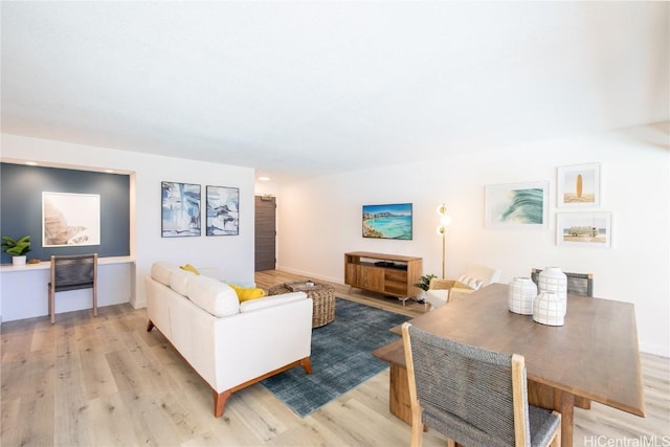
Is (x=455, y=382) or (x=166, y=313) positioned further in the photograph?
(x=166, y=313)

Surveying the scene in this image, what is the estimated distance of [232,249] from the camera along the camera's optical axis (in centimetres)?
544

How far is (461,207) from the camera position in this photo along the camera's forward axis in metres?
4.44

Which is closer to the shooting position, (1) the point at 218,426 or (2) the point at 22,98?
(1) the point at 218,426

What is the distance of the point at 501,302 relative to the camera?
7.14ft

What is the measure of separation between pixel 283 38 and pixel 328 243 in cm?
512

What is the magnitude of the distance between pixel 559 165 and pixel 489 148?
0.83 m

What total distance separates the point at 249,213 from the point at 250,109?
3.22 m

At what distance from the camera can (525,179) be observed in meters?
3.82

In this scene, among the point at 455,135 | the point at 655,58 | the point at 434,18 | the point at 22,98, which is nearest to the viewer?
the point at 434,18

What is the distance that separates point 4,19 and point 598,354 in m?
3.38

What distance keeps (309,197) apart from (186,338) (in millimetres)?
4906

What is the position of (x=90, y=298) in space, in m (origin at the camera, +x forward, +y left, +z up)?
(4.38, 3.68, -1.13)

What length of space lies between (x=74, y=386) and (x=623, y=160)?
567 cm

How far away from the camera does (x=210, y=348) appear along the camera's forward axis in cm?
201

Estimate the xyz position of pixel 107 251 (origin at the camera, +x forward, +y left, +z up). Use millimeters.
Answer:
(4504, 3525, -438)

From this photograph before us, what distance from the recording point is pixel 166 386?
2.35m

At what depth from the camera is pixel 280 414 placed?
204 centimetres

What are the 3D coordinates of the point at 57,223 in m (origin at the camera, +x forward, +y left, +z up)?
(4.11, 3.93, 0.00)

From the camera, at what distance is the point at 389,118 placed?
2928 millimetres

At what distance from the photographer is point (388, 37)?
5.35 feet

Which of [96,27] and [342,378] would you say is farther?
[342,378]

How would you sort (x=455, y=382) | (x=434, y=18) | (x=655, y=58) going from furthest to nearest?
(x=655, y=58) → (x=434, y=18) → (x=455, y=382)
